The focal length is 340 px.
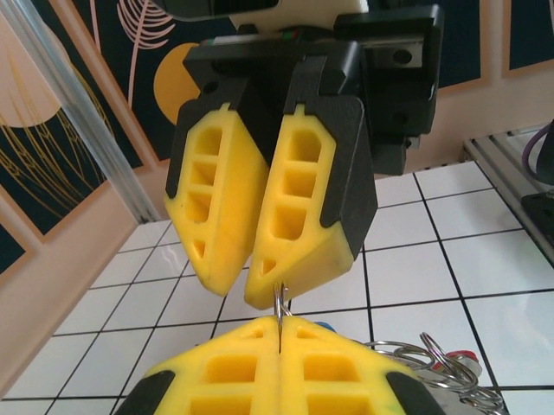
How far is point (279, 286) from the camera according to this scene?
10.6 centimetres

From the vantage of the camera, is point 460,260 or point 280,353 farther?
point 460,260

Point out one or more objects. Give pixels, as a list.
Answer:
- thin wire split ring (279, 303)

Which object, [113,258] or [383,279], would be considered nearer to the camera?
[383,279]

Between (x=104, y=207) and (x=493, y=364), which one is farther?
(x=104, y=207)

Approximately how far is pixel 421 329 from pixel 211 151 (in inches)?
12.77

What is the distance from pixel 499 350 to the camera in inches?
12.38

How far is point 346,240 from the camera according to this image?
107mm

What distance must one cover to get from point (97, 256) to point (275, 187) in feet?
2.340

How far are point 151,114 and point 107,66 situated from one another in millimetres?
119

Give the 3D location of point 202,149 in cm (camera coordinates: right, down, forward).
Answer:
(-2.7, -2.2, 12.5)

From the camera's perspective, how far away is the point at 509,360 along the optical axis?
0.306 metres

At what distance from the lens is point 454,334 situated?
341 millimetres

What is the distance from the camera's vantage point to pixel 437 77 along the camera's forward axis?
0.121m

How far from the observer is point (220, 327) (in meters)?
0.449

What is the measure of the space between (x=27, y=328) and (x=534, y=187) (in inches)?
31.76

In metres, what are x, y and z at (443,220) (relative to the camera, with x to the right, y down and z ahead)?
(0.238, 0.016, 0.482)

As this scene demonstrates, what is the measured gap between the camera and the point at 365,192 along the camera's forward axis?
119 millimetres
